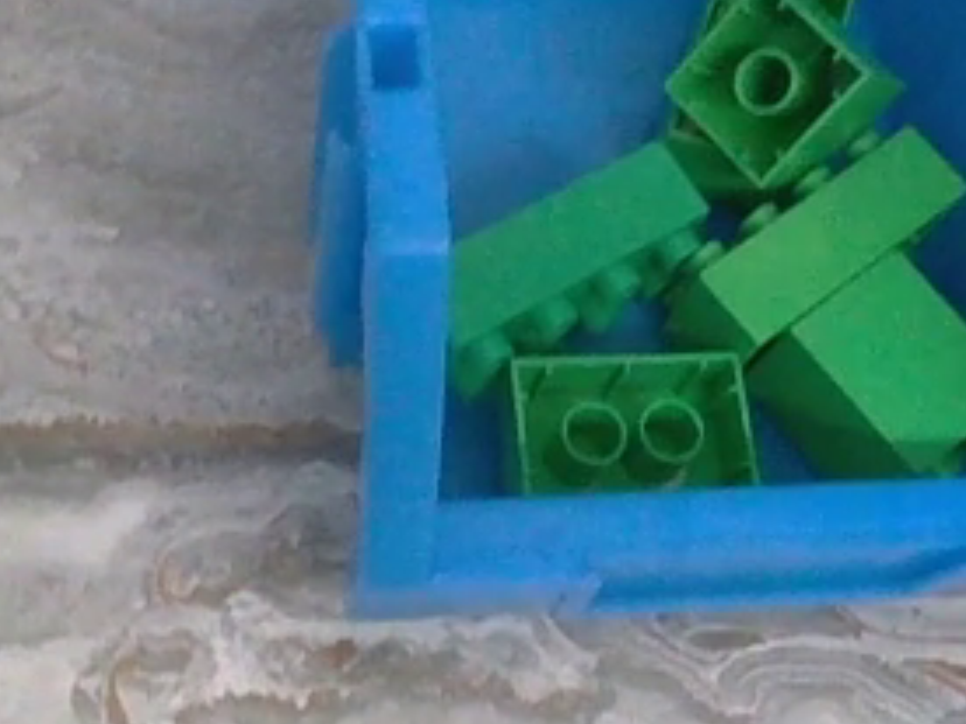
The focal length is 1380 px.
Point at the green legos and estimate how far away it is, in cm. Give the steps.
Pixel: (740, 278)
Opposite edges: (685, 338), (946, 162)
Size in the image = √((946 - 685)² + (338 - 162)²) = 315 px
Real size ≈ 6.8 cm
Distance from the camera = focal length · real size / size in the image = 1380 · 6.8 / 315 = 29.8 cm
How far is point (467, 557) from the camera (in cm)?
22.9
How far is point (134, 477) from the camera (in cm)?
28.8
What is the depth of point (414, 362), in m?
0.20
